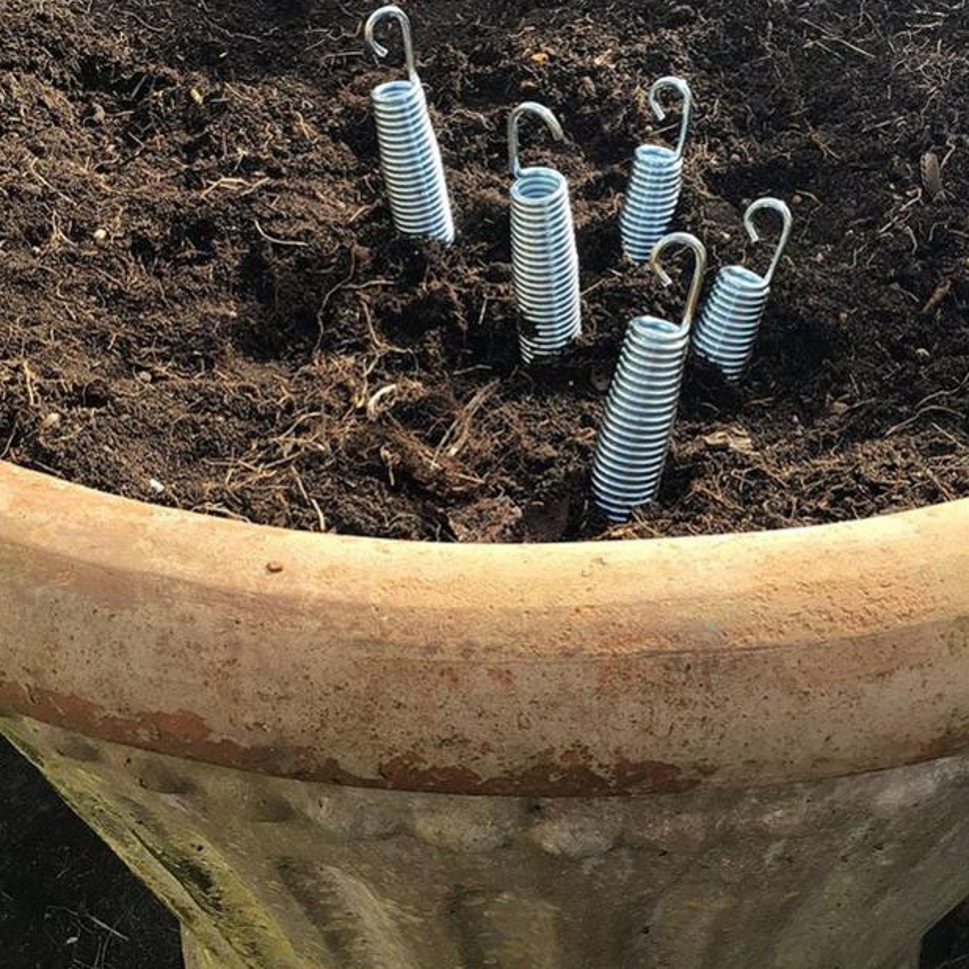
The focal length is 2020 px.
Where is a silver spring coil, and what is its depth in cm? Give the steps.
Location: (645, 399)
Endpoints: (610, 521), (689, 235)
Size in pixels = sqrt((689 - 610)**2 + (521 - 235)**2) = 297 px
Real size ~ 10.3 cm
Depth = focal length * real size / size in pixels = 2020 * 10.3 / 297 = 70.1 cm
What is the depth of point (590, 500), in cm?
71.8
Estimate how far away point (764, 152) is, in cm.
88.7
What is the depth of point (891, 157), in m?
0.873
